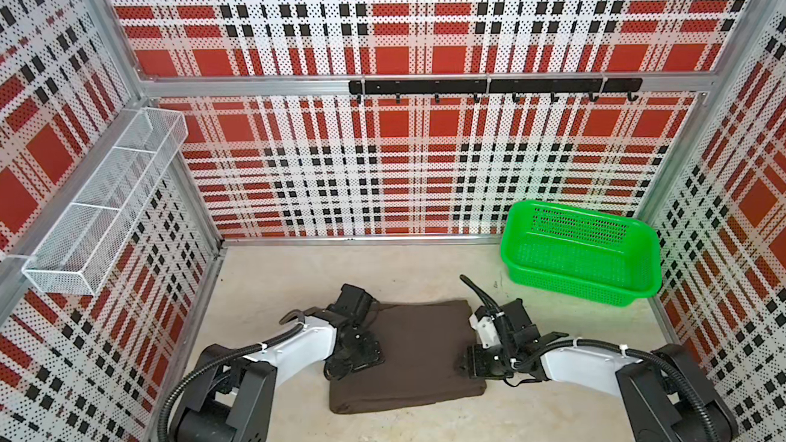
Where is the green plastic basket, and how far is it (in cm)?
(601, 256), 119.5 cm
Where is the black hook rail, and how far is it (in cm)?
(437, 87), 90.7 cm
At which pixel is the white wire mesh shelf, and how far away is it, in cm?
(77, 255), 70.2 cm
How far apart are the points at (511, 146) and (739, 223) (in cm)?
50.3
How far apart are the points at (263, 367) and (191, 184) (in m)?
0.802
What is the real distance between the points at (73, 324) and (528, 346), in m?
0.770
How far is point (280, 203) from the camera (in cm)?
120.9
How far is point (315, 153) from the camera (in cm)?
108.8
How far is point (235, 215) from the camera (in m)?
1.232
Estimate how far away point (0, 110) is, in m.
0.627
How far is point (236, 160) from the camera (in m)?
1.094
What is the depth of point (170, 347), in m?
1.065
